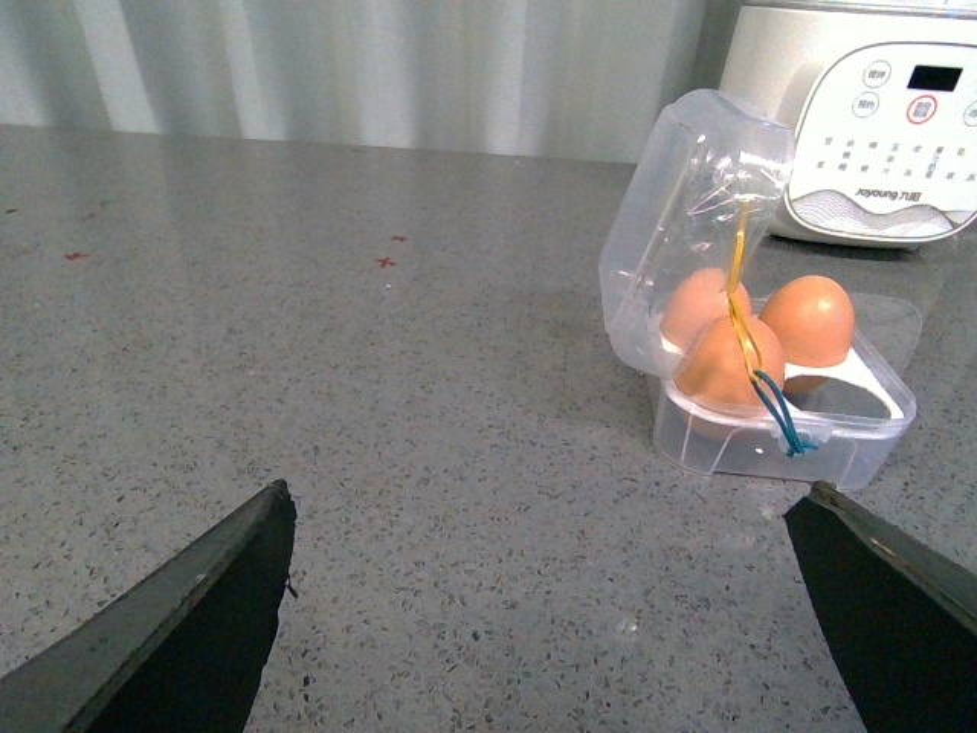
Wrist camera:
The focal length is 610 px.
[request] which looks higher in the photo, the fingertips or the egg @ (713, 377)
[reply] the egg @ (713, 377)
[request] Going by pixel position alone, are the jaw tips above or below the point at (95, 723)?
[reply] above
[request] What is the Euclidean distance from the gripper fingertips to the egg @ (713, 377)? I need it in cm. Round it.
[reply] 17 cm
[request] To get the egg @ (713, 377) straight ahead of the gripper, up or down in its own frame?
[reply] down
